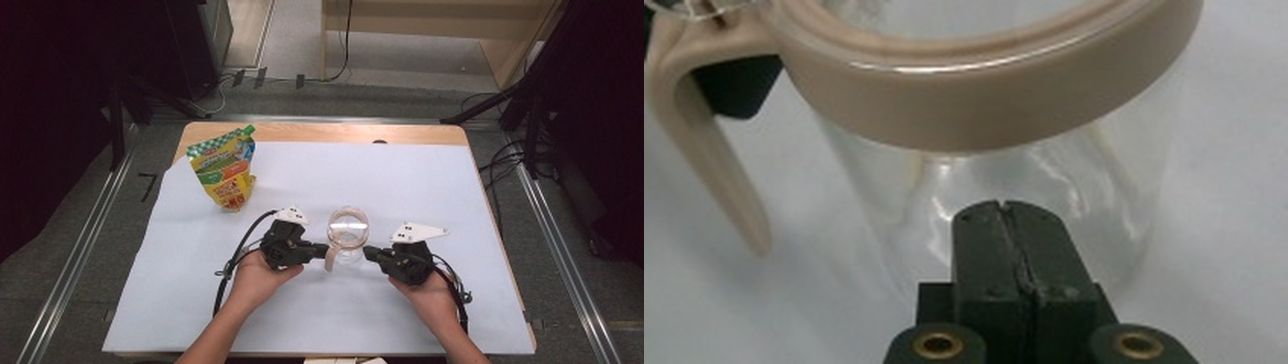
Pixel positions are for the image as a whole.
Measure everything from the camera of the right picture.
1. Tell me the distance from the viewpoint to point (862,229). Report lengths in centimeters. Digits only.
18.3
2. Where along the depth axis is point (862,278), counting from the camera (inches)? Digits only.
6.8
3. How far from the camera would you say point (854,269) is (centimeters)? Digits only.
17.4
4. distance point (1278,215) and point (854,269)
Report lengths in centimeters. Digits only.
12.0
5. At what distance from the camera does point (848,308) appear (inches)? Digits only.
6.6
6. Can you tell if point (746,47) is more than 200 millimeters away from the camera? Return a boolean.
false
